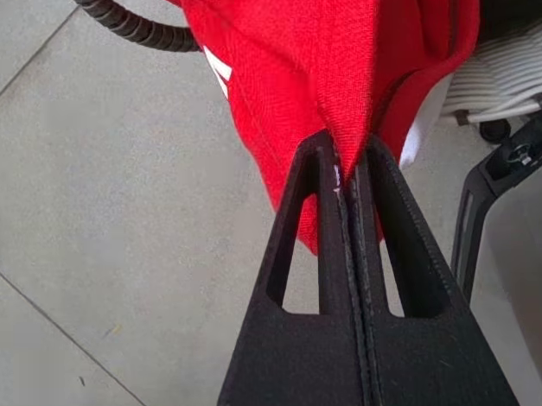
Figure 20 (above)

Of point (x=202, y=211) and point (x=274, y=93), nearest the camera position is point (x=274, y=93).
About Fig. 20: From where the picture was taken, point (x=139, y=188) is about 71.0cm away.
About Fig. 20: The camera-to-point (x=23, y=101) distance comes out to 68.1cm.
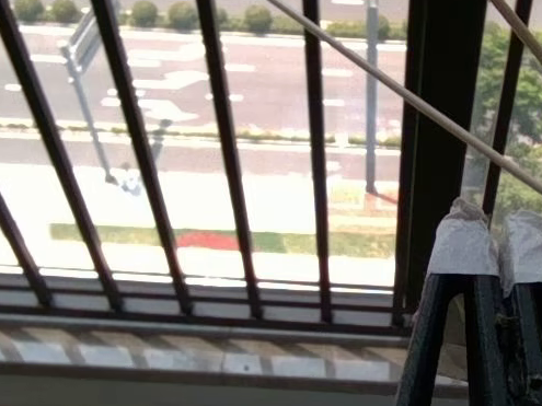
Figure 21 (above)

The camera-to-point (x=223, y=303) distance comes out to 133.6cm.
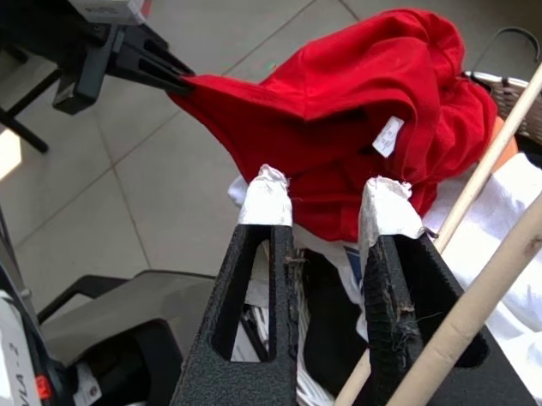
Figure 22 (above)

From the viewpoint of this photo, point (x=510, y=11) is 90.9cm away.
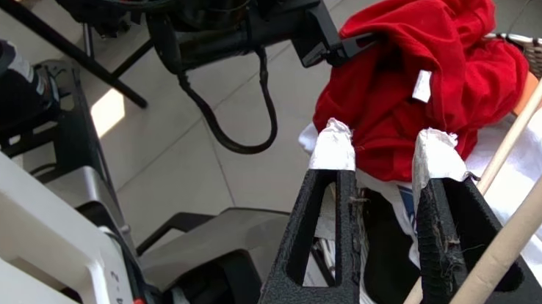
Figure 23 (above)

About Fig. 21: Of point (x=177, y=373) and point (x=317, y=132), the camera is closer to point (x=317, y=132).
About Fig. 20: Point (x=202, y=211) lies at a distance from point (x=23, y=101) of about 25.5cm.
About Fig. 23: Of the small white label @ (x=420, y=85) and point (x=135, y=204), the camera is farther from point (x=135, y=204).
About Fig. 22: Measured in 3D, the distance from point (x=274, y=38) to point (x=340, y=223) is 76.1cm.
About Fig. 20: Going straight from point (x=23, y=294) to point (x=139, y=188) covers 23.2cm.
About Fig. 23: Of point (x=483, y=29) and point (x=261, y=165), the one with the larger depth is point (x=261, y=165).
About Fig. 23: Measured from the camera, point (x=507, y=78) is 43.0cm away.
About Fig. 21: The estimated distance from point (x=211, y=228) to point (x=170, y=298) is 18.9cm.
